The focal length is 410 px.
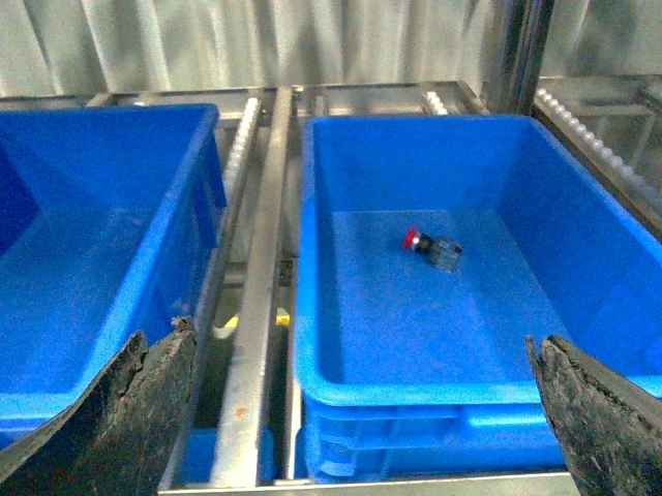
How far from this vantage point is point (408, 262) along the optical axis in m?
0.608

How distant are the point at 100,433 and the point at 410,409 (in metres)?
0.230

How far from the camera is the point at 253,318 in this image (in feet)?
1.554

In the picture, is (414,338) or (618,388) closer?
(618,388)

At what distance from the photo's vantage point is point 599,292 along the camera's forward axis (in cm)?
44.5

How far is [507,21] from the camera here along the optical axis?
2.761 feet

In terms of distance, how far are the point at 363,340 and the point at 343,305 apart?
0.063 metres

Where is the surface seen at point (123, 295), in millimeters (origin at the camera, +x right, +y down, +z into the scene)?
(-162, 33, 319)

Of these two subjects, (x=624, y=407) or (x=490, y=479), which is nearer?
(x=624, y=407)

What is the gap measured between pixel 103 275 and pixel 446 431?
0.529m

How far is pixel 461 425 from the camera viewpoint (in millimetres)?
272

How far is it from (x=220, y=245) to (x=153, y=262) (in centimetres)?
24.5

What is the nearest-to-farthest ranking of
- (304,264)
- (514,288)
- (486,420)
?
(486,420) < (304,264) < (514,288)

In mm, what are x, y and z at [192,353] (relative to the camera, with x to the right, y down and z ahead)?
(-33, 24, 99)

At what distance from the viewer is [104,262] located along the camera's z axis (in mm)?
620

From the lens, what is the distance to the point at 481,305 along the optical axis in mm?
545

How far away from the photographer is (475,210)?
70.9 cm
